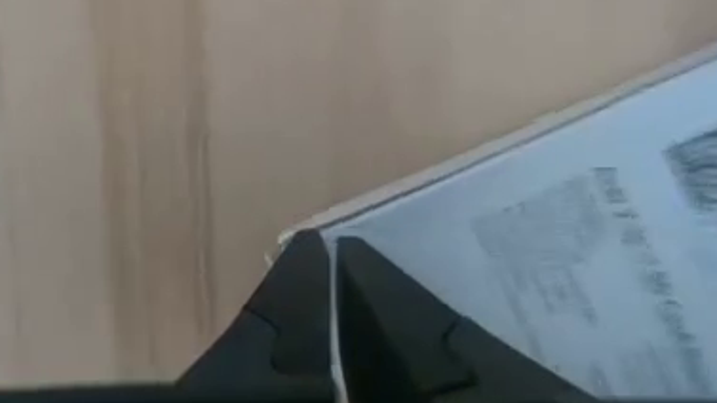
| measured depth of the point at [50, 168] | 0.125 m. |
| the point at [80, 267] camera range | 0.128 m. |
| viewer distance to the point at [33, 18] | 0.120 m. |
| 3D dist the point at [33, 18] to the point at [284, 217] | 0.068 m. |
| camera range to the point at [404, 63] | 0.123 m. |
| the point at [0, 305] distance from viewpoint | 0.129 m. |
